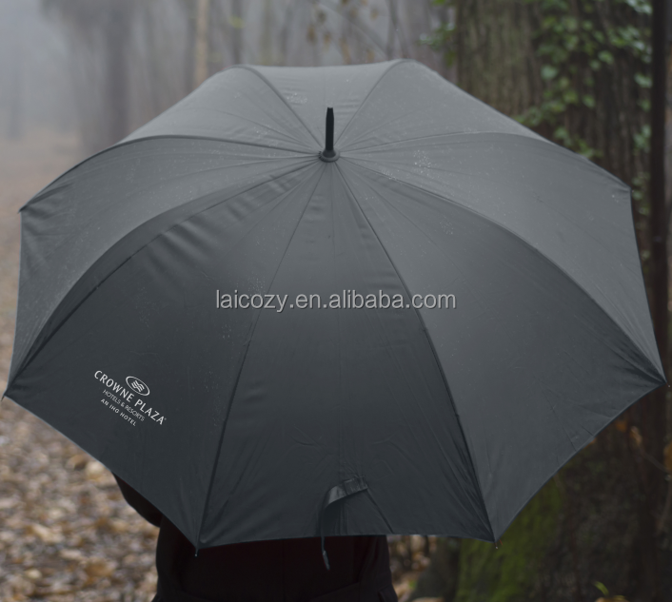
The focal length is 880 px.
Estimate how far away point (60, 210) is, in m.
1.71
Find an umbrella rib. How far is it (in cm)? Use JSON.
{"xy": [241, 369], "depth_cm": 141.1}
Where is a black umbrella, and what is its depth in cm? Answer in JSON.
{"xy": [330, 375], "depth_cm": 141.0}
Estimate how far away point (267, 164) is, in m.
1.54
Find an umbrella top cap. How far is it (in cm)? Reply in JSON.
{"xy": [329, 139], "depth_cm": 149.0}
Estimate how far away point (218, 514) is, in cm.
138.7
